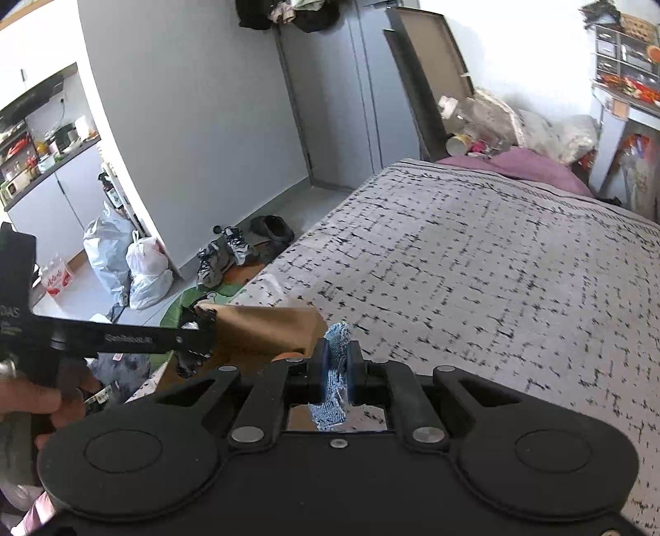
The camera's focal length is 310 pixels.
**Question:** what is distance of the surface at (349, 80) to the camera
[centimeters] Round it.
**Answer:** about 120 centimeters

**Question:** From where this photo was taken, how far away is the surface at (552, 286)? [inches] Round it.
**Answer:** about 14 inches

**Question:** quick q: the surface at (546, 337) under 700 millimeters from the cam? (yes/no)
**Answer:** yes

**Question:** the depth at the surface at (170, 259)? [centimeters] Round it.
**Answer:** about 126 centimeters

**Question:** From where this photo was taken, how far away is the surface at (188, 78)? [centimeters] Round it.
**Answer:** about 100 centimeters

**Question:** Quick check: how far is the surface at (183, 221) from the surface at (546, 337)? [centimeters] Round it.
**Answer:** about 138 centimeters

